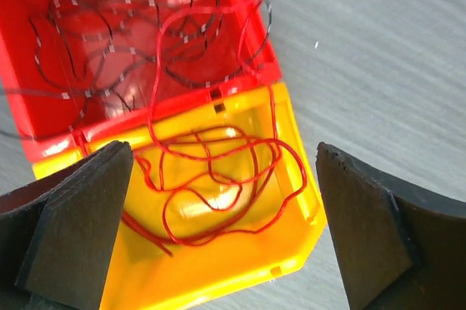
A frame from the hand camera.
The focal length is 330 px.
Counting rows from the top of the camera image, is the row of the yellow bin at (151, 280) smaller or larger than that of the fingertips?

larger

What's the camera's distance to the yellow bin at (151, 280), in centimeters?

23.9 cm

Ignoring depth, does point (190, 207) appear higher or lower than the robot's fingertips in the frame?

lower

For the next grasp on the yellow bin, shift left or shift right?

left

